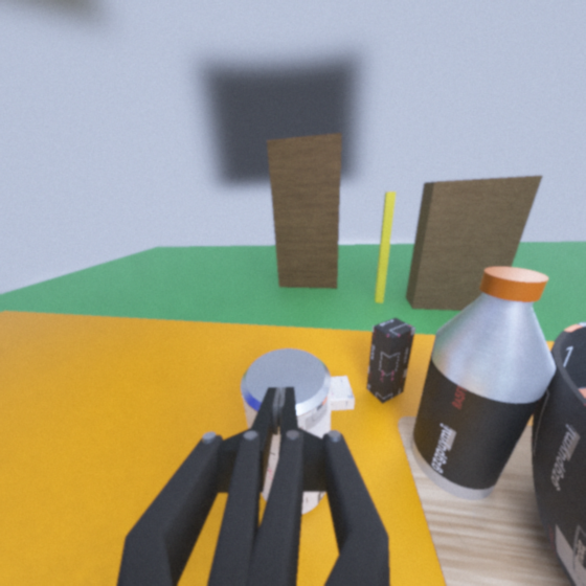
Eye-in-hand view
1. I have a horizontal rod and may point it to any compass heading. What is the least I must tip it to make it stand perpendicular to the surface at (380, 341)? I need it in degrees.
0°
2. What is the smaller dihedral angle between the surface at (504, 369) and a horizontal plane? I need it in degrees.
61°
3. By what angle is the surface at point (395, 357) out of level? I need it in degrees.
90°
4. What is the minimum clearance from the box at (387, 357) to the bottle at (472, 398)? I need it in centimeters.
4.2 cm
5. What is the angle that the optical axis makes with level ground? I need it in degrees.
23°
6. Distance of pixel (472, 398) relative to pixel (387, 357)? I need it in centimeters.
9.9 cm
